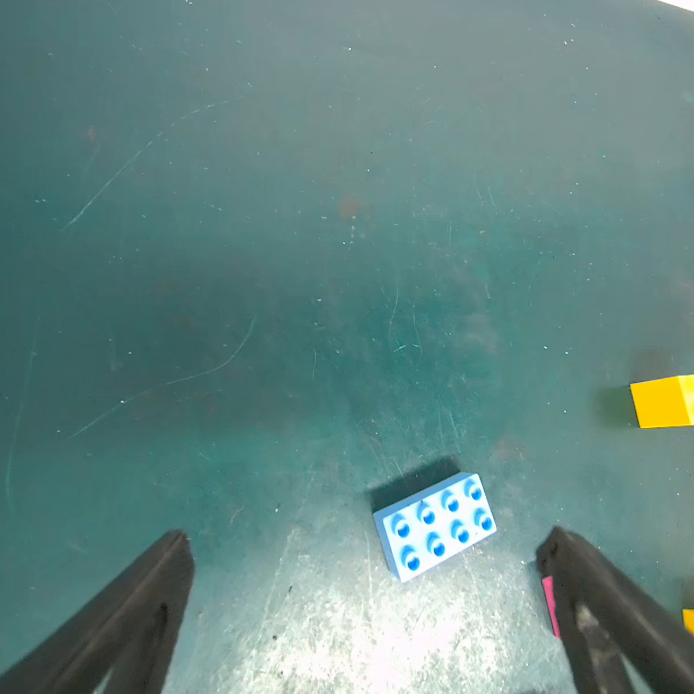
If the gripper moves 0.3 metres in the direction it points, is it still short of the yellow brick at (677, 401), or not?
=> no
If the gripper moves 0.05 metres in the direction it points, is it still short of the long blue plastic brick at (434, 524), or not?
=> yes
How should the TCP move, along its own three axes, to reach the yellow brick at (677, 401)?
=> right: 209 millimetres, down: 67 millimetres, forward: 155 millimetres
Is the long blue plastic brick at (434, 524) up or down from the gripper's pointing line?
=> down
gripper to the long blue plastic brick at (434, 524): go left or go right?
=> right
